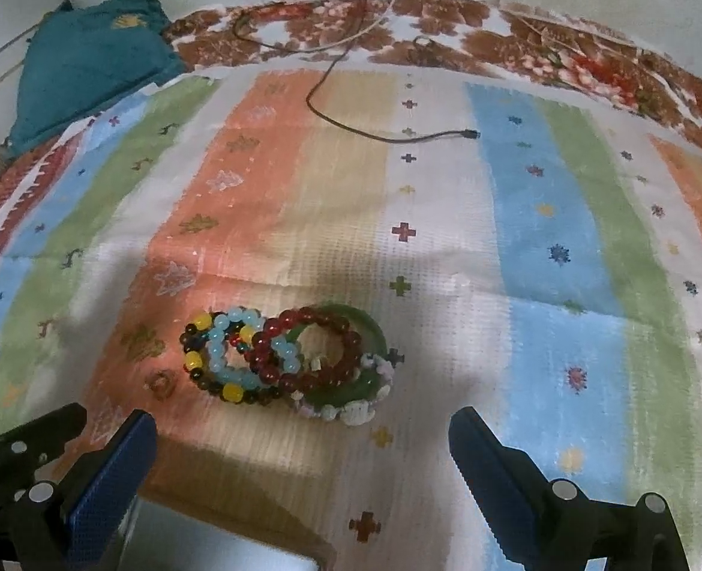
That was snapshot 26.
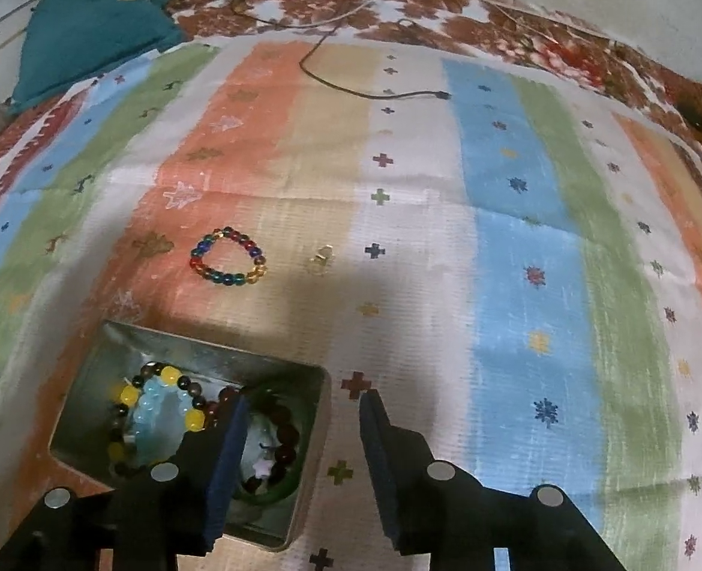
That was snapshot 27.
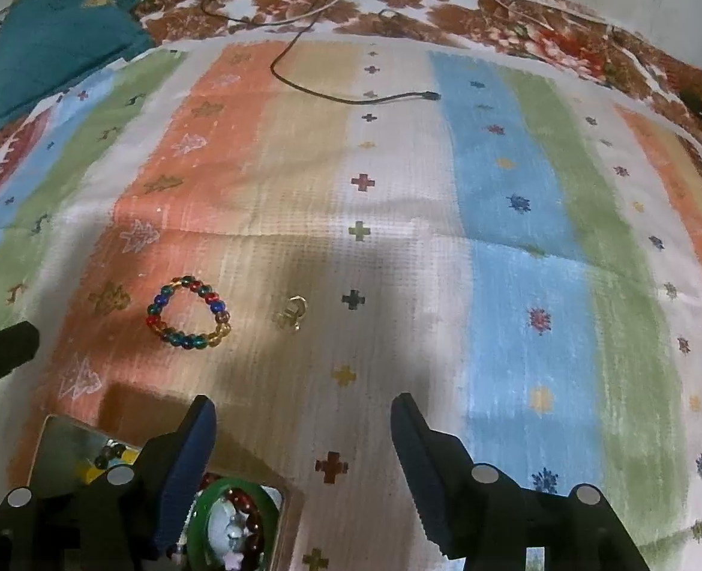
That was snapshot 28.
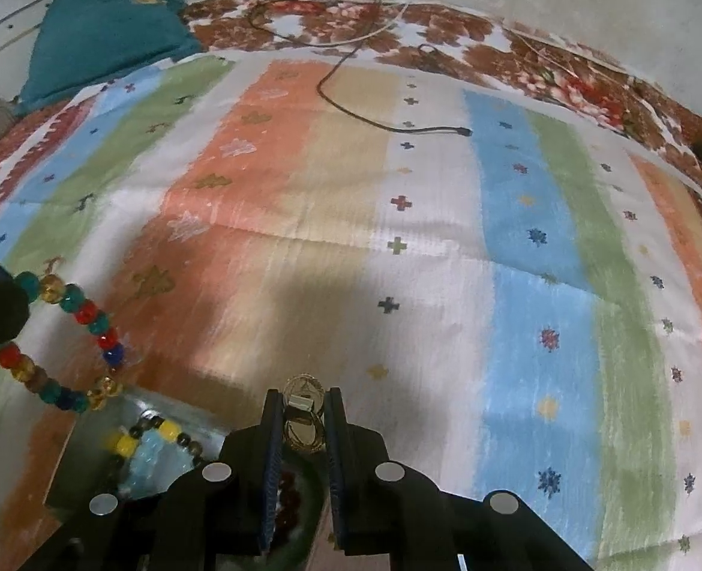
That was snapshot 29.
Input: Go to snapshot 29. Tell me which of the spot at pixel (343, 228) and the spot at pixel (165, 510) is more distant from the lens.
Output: The spot at pixel (343, 228).
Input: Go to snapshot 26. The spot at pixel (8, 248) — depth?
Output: Approx. 34.3 centimeters.
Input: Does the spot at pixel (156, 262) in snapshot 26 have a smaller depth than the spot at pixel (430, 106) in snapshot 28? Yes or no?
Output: Yes.
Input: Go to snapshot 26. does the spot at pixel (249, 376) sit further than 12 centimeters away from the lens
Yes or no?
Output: Yes.
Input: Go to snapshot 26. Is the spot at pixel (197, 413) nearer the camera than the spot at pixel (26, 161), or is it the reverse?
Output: The spot at pixel (197, 413).
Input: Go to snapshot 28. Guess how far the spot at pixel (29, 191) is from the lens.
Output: Approx. 33.0 centimeters.
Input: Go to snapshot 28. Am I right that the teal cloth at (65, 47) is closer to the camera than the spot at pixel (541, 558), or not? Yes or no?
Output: No.
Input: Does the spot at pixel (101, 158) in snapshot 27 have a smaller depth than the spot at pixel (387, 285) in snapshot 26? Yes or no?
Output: No.
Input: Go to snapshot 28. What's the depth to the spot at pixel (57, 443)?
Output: Approx. 14.2 centimeters.
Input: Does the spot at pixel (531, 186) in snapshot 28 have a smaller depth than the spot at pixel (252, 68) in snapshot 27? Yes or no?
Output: Yes.
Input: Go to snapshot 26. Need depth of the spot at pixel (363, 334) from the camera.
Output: Approx. 26.1 centimeters.
